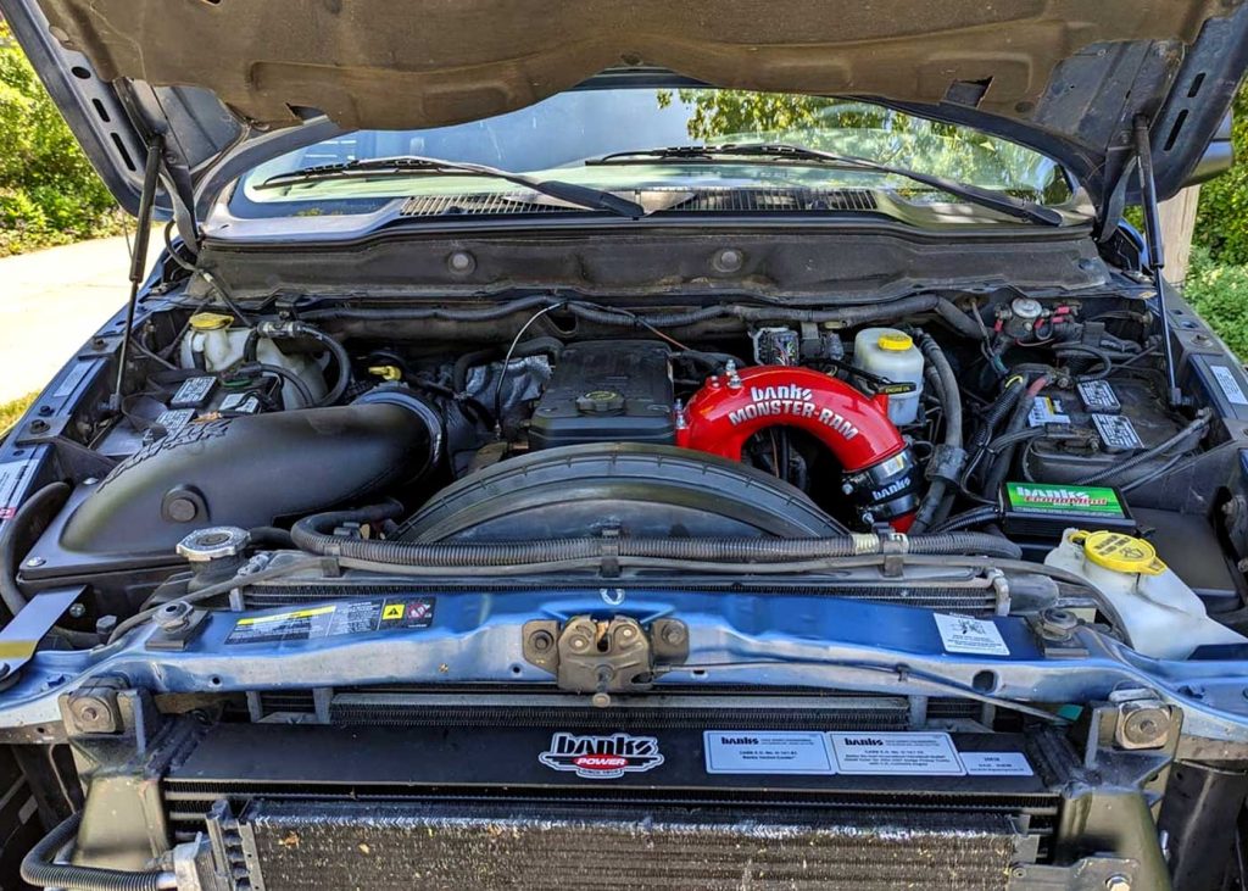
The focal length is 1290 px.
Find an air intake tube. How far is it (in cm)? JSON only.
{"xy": [257, 473], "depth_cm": 153.9}
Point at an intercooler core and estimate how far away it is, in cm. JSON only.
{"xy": [586, 809], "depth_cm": 120.5}
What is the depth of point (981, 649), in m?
1.237
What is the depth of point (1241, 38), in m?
1.570
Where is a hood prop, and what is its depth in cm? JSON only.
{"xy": [1154, 250], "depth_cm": 176.7}
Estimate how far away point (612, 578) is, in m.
1.297
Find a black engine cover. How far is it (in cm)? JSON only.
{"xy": [607, 396], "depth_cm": 155.2}
